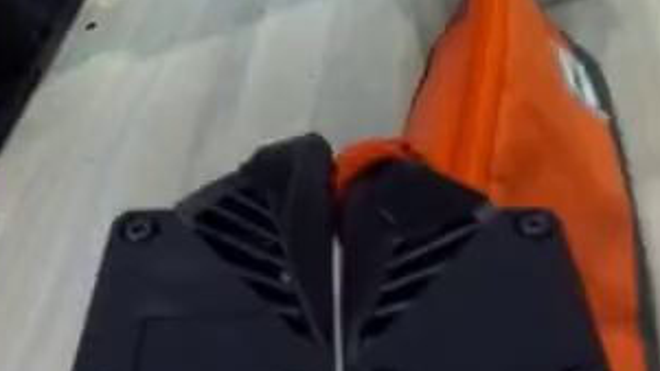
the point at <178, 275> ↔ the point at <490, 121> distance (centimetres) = 12.0
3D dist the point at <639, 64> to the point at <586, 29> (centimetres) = 3.5
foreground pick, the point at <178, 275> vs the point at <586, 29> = point at <178, 275>
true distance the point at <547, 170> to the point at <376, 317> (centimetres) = 11.8
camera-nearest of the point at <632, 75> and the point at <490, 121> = point at <490, 121>
